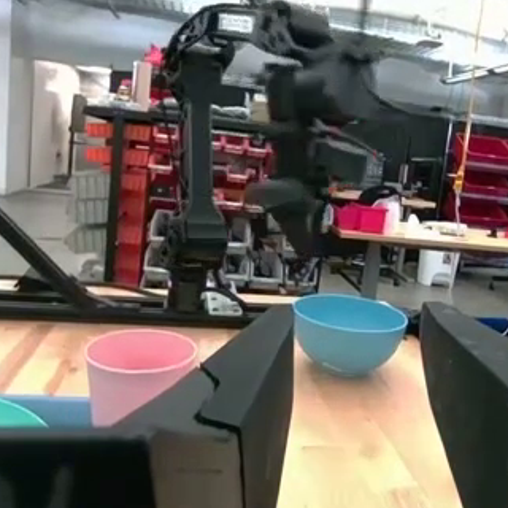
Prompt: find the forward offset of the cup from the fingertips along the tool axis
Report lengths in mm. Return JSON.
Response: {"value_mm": 198}

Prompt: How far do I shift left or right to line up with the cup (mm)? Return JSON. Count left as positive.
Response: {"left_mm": 139}

